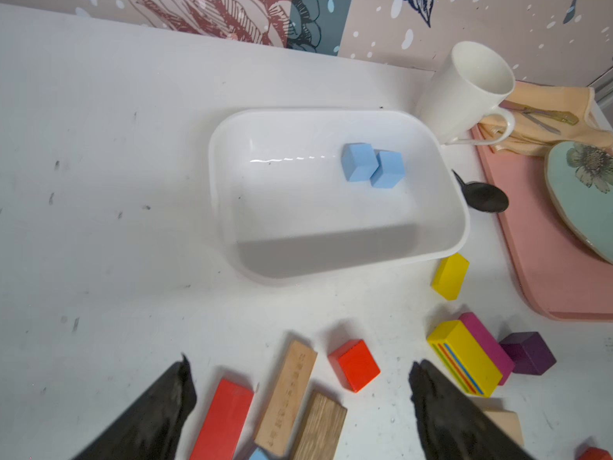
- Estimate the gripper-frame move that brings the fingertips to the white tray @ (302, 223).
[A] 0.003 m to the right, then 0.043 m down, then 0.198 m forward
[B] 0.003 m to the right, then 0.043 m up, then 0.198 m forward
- [A] 0.003 m to the right, then 0.043 m down, then 0.198 m forward
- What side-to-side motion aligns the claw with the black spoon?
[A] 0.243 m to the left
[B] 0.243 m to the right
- [B] 0.243 m to the right
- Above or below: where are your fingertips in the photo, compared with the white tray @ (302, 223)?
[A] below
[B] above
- [A] below
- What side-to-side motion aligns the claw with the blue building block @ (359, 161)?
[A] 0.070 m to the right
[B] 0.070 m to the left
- [A] 0.070 m to the right
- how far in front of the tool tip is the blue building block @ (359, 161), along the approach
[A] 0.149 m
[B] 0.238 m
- [B] 0.238 m
